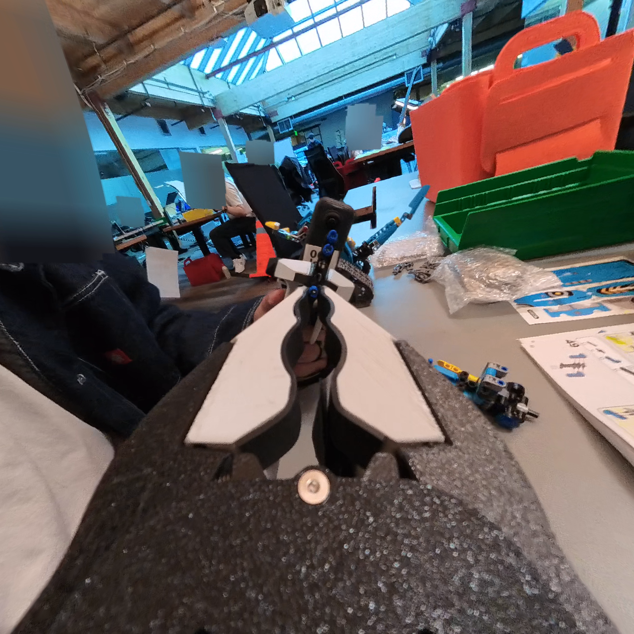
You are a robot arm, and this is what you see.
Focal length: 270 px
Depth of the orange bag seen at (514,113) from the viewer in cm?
49.4 centimeters

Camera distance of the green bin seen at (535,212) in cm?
39.0 centimeters

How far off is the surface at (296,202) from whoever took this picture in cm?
406.7 centimeters

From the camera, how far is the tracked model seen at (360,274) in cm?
45.1 centimeters

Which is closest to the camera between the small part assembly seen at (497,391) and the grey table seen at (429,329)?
the small part assembly

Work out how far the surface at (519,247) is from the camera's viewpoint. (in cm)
42.6 centimeters

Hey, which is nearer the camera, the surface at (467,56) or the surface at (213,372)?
the surface at (213,372)

